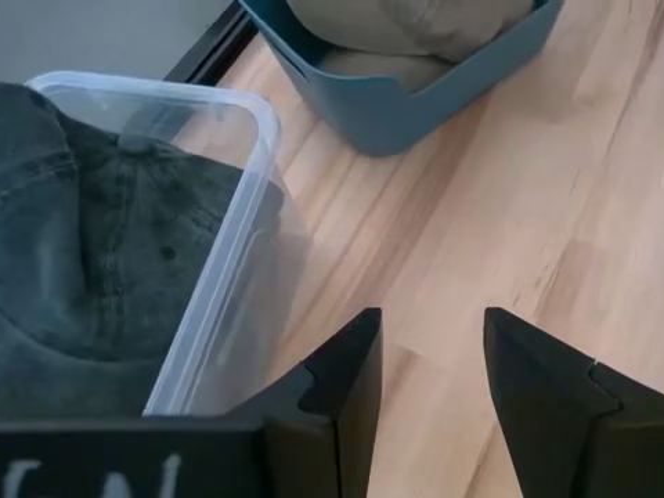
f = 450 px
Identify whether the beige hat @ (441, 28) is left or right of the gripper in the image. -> right
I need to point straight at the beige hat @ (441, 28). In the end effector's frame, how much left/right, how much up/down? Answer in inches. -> right: 0.9 inches, up: 3.9 inches
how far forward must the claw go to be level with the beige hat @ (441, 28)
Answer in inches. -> 10.6 inches
